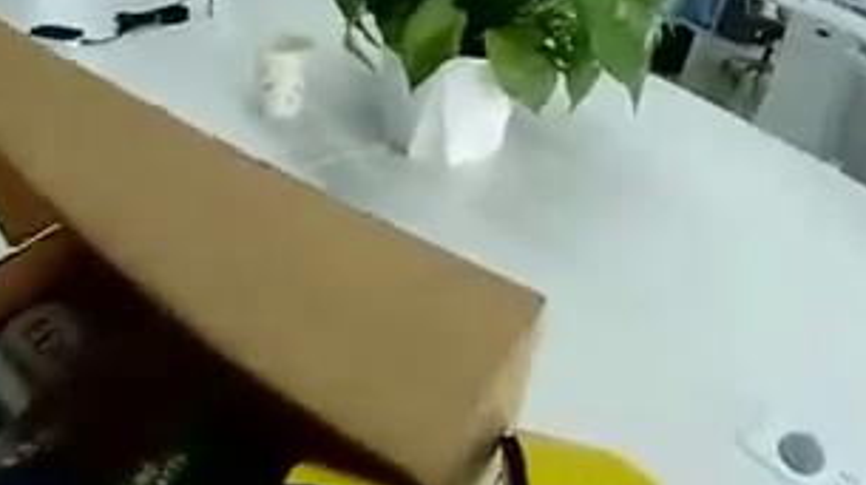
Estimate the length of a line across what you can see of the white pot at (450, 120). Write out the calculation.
Real span ≈ 13.2 cm
Edges: (385, 108), (510, 115)
Apparent span = sqrt((510 - 385)^2 + (115 - 108)^2) = 125 px
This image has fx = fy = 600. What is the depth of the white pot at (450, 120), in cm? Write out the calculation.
Distance from the camera = focal length * real span / apparent span = 600 * 13.2 / 125 = 63.4 cm
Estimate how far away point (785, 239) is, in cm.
60.5
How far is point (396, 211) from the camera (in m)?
0.540
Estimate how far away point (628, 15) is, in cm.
52.5
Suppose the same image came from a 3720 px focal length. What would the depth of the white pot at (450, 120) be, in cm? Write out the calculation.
Distance from the camera = focal length * real span / apparent span = 3720 * 13.2 / 125 = 392.8 cm
